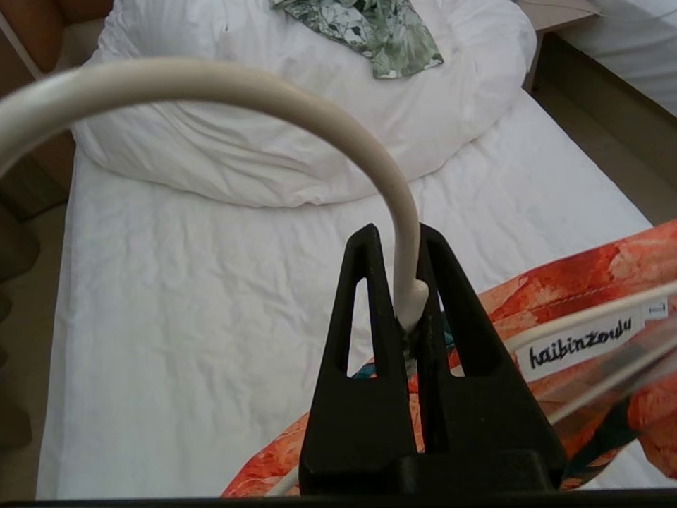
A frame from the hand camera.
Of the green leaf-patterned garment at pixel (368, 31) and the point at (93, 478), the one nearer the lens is the point at (93, 478).
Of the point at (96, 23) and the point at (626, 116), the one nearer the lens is the point at (96, 23).
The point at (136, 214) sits 107 centimeters from the camera.
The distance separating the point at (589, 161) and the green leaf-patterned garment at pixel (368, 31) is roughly 57 centimeters.
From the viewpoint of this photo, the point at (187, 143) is 100 centimeters away.
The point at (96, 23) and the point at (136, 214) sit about 78 centimeters from each other.
